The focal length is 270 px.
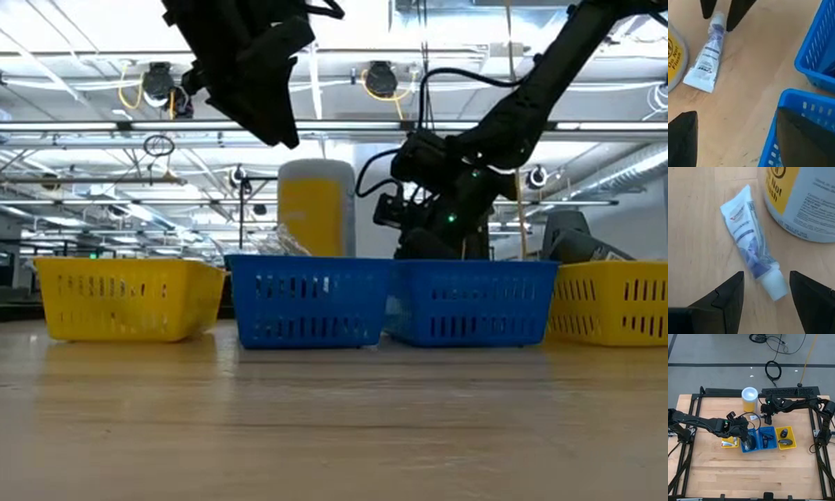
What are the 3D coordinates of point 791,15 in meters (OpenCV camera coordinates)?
(0.047, -0.082, 0.331)

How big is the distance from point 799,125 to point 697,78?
231 millimetres

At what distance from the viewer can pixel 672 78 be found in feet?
0.985

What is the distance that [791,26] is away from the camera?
0.326 m

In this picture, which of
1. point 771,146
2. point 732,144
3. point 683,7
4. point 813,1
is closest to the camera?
point 771,146

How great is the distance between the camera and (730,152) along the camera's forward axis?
11.13 inches

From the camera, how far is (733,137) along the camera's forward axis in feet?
0.943

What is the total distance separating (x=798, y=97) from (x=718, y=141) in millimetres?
105

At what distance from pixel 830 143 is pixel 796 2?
0.938 feet

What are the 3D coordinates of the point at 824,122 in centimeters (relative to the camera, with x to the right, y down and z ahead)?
(6.5, 3.5, 25.9)

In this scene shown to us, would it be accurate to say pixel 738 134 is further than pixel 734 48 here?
No

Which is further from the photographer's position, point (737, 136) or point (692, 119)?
point (737, 136)

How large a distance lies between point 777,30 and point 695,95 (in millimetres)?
126

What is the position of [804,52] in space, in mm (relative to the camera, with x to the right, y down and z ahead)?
(47, -28, 252)

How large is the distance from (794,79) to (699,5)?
0.168 meters

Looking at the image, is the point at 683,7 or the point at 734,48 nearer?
the point at 734,48

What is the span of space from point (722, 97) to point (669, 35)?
9.2 centimetres

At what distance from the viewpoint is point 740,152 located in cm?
28.1

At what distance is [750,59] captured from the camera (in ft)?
1.045

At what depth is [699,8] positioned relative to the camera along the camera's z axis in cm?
36.0

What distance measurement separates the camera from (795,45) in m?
0.316

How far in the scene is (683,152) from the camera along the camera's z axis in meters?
0.075

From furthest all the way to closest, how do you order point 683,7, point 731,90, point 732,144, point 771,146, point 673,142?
point 683,7, point 731,90, point 732,144, point 771,146, point 673,142
